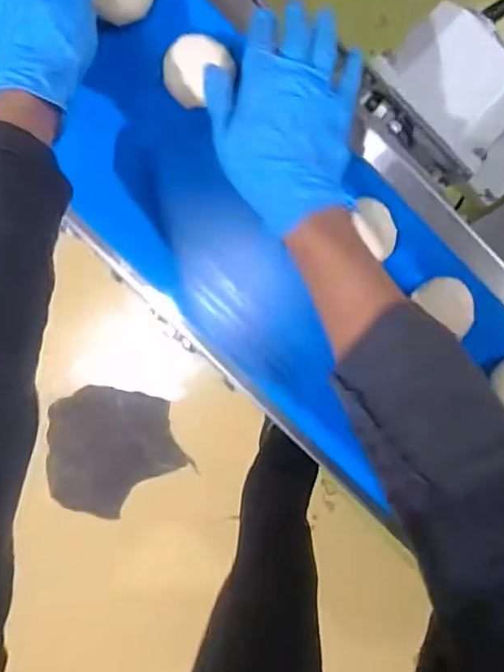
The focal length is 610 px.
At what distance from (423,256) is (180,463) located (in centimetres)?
89.6

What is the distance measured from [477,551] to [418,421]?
0.073 m

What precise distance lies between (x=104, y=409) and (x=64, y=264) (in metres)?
0.309

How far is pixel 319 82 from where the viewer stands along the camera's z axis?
1.349 feet

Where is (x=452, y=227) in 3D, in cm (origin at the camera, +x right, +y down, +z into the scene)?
(18.0, -9.7, 53.2)

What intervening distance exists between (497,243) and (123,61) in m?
0.781

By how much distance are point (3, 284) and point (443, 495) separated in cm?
25.4

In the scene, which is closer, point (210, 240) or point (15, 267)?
point (15, 267)

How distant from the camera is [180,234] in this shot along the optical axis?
541 millimetres

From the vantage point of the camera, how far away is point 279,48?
41.8cm

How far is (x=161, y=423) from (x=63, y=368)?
244mm

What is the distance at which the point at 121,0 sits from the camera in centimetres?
47.7

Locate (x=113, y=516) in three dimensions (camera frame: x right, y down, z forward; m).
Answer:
(-0.295, 0.388, 1.336)

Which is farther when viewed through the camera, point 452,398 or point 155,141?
point 155,141

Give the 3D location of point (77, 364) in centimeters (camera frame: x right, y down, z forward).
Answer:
(-37.0, 6.0, 133.4)

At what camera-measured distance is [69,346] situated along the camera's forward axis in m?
1.325

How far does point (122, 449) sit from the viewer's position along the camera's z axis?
4.231ft

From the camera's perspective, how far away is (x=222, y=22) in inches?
19.44

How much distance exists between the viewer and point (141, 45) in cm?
49.1

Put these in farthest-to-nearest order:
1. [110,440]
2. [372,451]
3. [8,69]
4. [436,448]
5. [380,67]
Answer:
[110,440] > [380,67] > [8,69] > [372,451] > [436,448]

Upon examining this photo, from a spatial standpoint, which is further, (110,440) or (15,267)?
(110,440)

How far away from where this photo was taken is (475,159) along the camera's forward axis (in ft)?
1.860

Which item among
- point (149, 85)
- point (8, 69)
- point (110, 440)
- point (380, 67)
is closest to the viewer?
point (8, 69)
